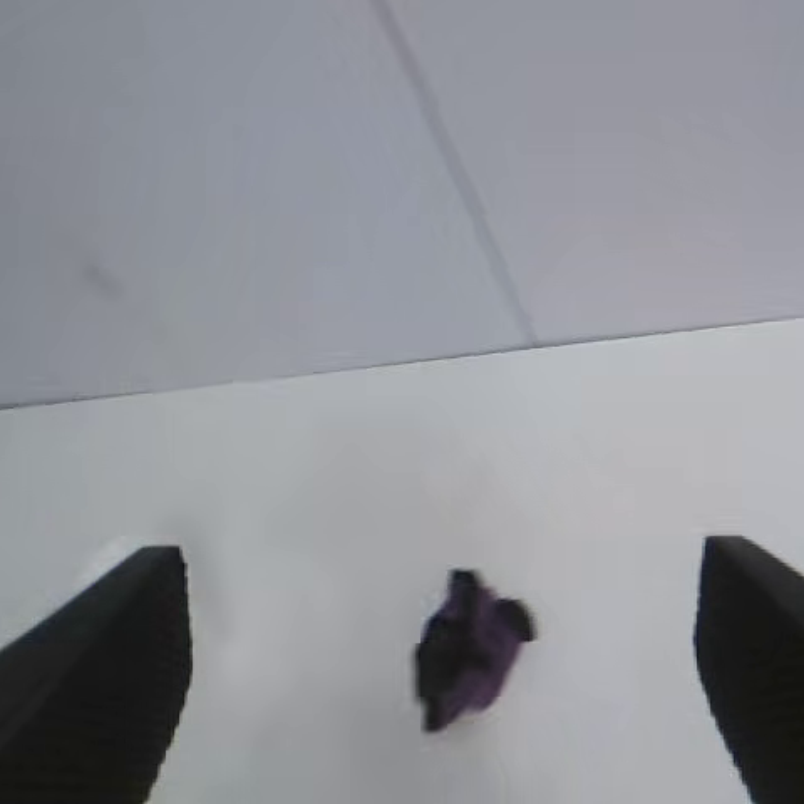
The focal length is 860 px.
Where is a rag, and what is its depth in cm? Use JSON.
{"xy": [468, 650], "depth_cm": 60.3}
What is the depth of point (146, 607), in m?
0.104
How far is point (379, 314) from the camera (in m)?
0.819
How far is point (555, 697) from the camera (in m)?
0.582
